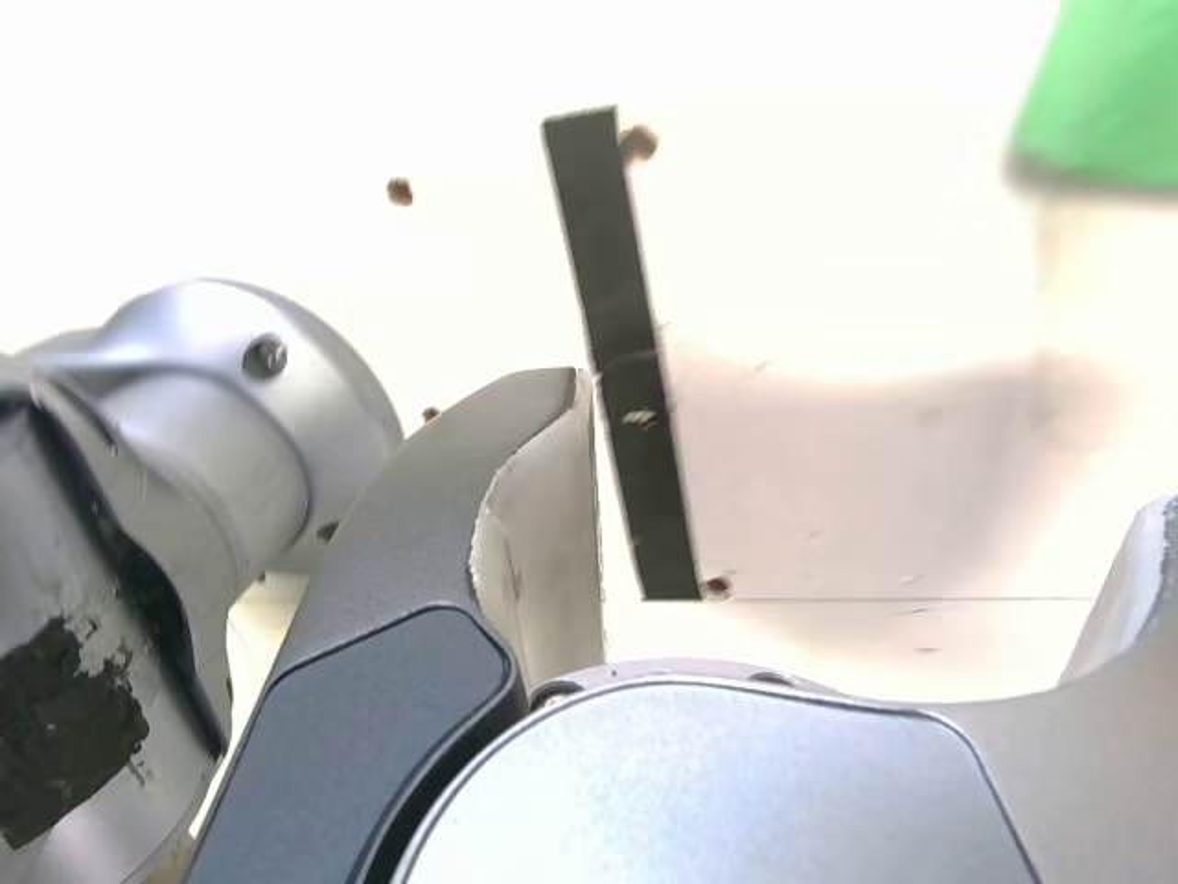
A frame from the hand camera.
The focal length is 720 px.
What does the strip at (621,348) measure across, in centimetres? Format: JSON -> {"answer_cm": 1.8}
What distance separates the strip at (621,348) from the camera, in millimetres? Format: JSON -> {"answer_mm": 196}
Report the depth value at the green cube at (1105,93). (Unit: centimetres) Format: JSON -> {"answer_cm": 14.6}
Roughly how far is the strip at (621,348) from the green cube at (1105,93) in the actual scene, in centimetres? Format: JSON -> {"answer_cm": 11.8}
